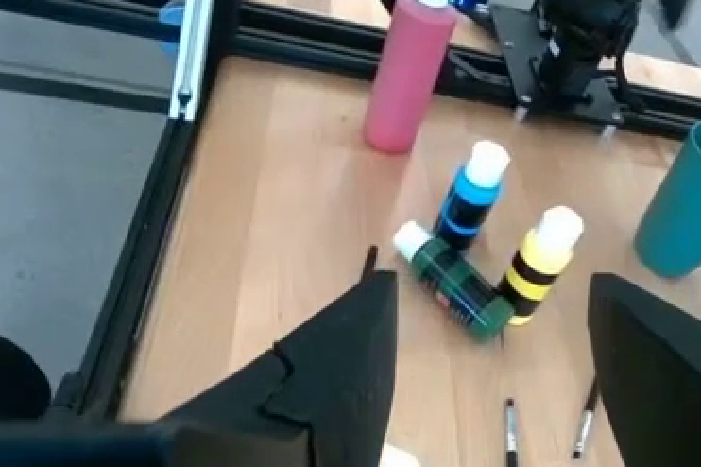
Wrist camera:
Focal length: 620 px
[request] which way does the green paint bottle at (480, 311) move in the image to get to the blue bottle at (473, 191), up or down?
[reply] Up.
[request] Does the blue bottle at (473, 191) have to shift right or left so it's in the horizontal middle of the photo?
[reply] Left.
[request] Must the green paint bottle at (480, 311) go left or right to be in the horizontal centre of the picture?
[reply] Left.
